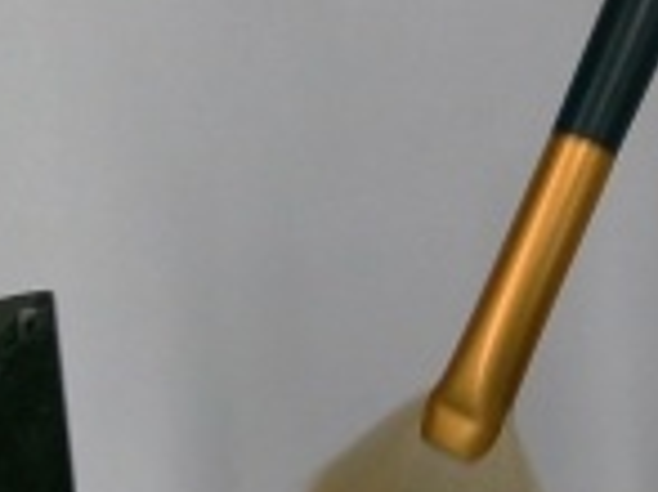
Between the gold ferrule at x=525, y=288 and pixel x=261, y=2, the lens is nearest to the gold ferrule at x=525, y=288.
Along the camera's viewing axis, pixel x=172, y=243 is 22.6 cm out.
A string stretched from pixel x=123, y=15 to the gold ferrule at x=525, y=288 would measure 15.8 cm.
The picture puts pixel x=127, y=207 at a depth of 23.0 cm.
